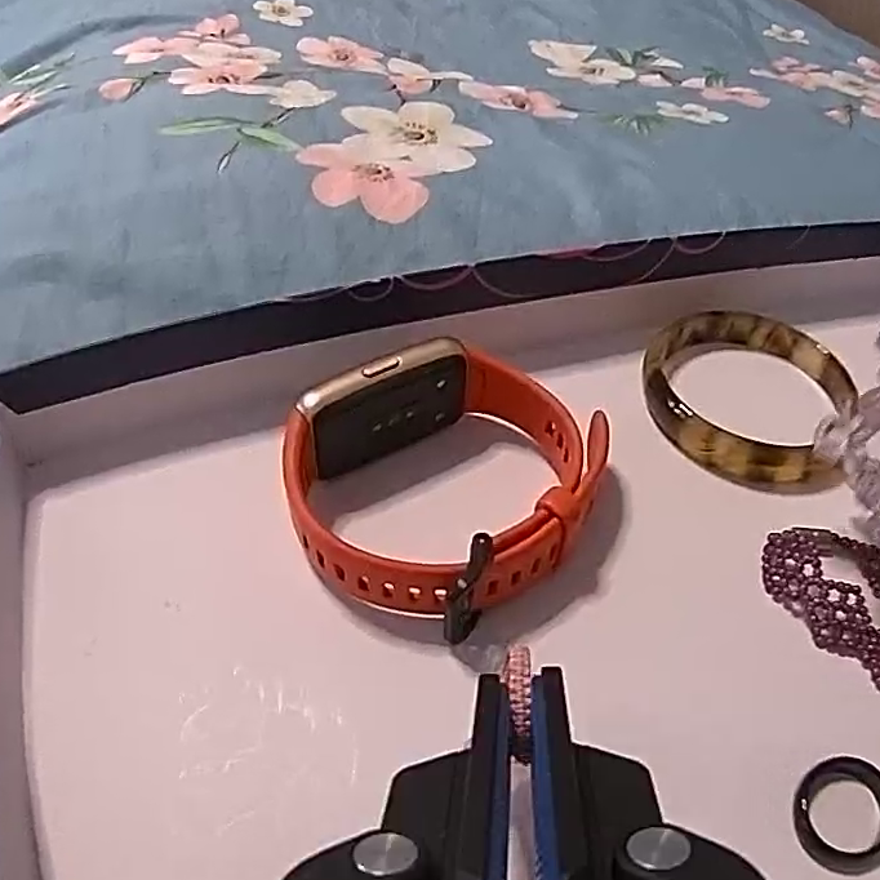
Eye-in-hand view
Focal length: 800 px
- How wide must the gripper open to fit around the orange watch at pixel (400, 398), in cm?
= 6.6
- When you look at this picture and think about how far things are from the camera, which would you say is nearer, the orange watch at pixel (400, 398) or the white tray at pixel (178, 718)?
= white tray
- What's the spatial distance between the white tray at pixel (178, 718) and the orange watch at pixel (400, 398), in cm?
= 8.6
